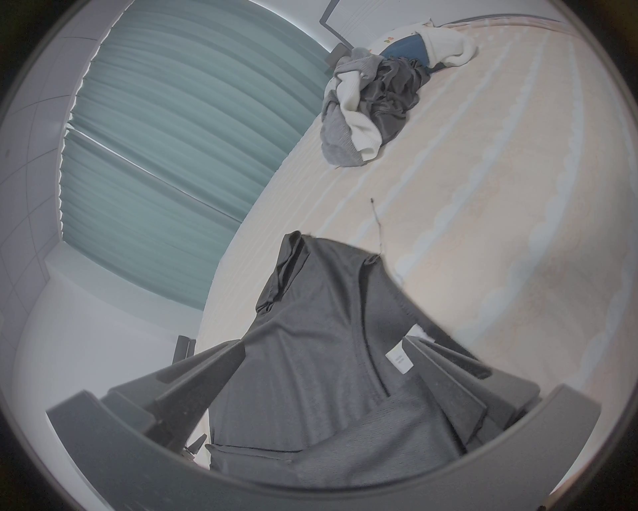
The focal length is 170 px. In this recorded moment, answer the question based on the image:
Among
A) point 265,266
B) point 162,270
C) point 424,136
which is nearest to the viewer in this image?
point 424,136

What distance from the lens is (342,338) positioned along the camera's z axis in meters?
0.159

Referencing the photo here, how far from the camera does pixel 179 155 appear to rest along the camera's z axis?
111.4cm

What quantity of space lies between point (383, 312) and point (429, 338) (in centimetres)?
4.5

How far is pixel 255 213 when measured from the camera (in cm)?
88.9

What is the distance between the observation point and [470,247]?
0.346ft

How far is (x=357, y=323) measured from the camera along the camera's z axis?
15.2 cm

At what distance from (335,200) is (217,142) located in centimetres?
151.0

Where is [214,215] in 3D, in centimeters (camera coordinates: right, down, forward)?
(-103.9, -39.6, 153.6)

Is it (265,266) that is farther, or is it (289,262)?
(265,266)

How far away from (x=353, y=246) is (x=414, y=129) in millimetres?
206

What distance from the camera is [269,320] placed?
0.255m

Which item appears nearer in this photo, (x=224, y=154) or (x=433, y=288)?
(x=433, y=288)

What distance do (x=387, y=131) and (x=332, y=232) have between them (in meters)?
0.188

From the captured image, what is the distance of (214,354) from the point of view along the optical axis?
68 millimetres

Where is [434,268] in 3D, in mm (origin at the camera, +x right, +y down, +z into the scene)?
(94, 10, 123)

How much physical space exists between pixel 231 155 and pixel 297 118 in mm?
647

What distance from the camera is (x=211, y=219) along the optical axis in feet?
5.075

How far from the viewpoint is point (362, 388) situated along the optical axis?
11.9 cm

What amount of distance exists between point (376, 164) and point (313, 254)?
16.9 cm

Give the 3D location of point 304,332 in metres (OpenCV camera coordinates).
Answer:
(-0.018, 0.094, 0.201)

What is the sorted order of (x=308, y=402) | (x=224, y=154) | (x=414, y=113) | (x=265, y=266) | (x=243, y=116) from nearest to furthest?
(x=308, y=402)
(x=414, y=113)
(x=265, y=266)
(x=243, y=116)
(x=224, y=154)

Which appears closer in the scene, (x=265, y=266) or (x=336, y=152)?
(x=336, y=152)
